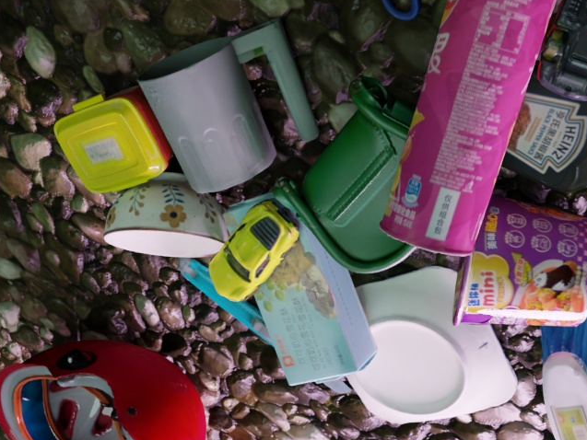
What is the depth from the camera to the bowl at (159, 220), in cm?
76.4
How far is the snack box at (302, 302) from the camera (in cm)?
75.1
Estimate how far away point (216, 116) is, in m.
0.648
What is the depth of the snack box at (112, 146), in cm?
73.2
